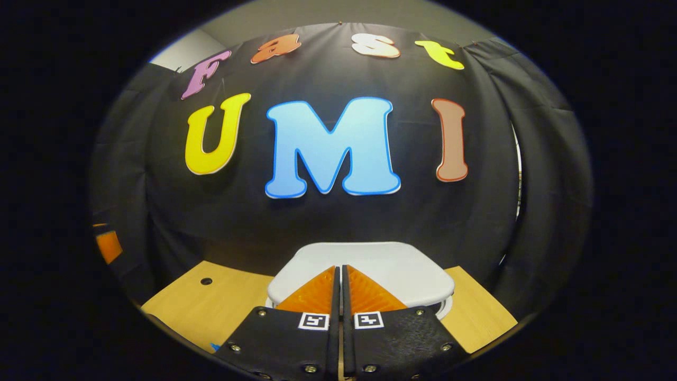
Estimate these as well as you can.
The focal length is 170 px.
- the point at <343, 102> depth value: 42.9 centimetres
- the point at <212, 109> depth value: 41.6 centimetres
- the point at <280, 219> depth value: 48.5 centimetres
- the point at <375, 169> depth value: 44.1 centimetres
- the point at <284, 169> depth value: 44.6 centimetres
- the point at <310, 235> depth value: 49.5 centimetres
